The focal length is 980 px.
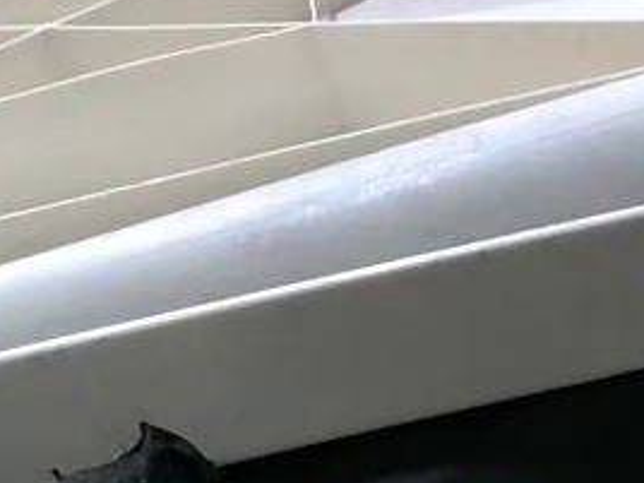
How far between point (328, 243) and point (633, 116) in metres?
0.048

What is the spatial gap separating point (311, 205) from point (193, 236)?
0.019 m

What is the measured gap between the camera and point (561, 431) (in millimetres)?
136

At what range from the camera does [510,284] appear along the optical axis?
0.423ft

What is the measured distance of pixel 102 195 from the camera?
0.176 metres

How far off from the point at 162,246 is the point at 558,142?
0.200 ft

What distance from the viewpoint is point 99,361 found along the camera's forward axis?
0.424ft

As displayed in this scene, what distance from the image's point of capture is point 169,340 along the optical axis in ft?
0.421

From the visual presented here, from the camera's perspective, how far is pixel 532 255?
0.127 metres

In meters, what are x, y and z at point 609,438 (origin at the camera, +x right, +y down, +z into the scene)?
(0.041, 0.028, 0.135)

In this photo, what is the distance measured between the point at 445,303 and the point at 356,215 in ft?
0.069

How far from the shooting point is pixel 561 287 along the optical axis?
0.130 meters

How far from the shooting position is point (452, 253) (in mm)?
126

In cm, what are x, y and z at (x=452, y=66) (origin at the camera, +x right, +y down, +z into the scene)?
(2.6, -3.4, 19.7)

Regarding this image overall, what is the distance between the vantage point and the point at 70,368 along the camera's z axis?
5.10 inches

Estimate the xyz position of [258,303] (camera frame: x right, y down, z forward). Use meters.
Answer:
(-0.008, 0.008, 0.127)
